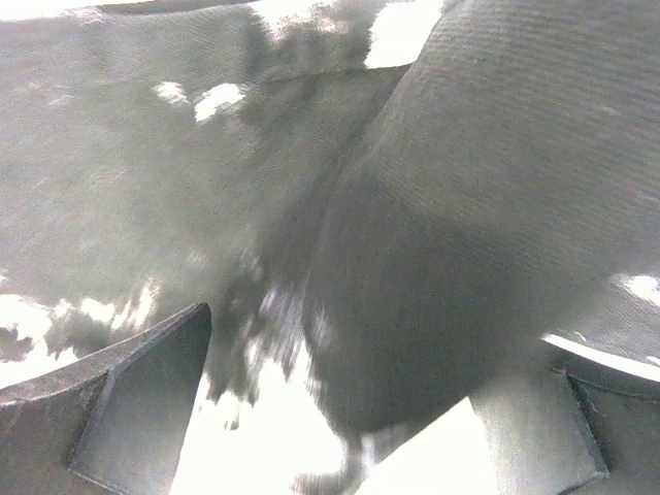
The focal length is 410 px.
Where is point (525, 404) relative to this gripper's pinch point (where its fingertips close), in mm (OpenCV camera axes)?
(46, 13, -55)

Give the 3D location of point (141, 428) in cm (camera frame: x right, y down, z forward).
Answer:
(-4.6, 4.3, 9.6)

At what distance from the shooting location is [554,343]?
101 millimetres

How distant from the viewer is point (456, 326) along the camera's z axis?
0.358ft

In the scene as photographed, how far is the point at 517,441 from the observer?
0.321ft

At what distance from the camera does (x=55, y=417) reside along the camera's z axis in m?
0.07

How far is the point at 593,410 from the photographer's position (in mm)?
69

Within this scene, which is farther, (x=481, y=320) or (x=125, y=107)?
(x=125, y=107)

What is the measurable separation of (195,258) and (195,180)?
0.098 ft

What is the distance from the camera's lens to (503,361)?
0.10m

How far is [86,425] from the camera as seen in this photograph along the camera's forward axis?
0.07 meters

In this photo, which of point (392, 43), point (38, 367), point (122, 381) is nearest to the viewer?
point (122, 381)

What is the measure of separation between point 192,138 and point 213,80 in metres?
0.02

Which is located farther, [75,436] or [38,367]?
[38,367]

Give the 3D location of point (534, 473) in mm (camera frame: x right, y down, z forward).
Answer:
(45, 50, 89)

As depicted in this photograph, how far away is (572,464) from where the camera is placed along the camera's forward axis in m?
0.07

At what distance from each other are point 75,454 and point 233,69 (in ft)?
0.36

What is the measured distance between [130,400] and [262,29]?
0.10 meters

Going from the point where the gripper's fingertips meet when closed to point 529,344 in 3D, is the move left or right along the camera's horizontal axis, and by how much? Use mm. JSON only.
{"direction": "right", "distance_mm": 49}

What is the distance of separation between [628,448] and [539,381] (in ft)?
0.08

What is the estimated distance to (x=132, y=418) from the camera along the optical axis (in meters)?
0.09

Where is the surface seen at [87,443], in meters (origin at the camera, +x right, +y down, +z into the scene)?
(-0.046, 0.036, 0.075)

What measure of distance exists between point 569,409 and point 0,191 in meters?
0.20

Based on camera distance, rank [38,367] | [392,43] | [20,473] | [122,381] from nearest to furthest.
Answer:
[20,473] < [122,381] < [392,43] < [38,367]

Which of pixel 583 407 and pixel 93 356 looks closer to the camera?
pixel 583 407

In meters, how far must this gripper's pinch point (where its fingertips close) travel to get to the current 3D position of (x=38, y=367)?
0.13
